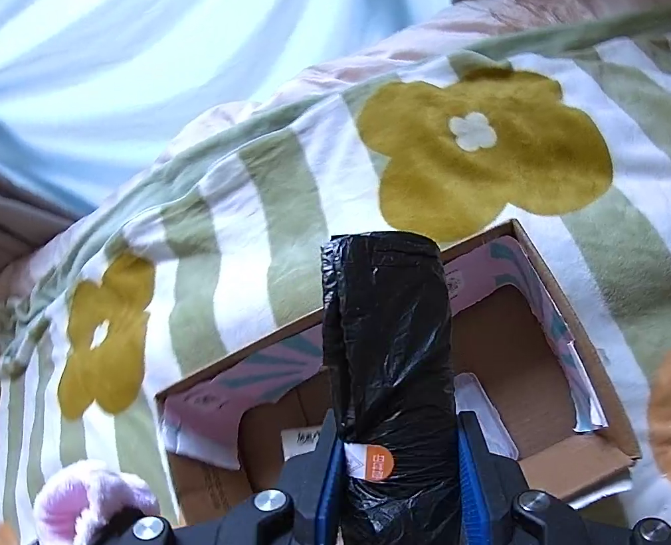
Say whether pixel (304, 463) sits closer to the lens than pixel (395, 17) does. yes
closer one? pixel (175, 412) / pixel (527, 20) pixel (175, 412)
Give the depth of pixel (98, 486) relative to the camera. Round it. 15 cm
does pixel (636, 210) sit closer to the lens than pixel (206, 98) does yes
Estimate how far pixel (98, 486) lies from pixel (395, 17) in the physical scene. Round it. 94 cm
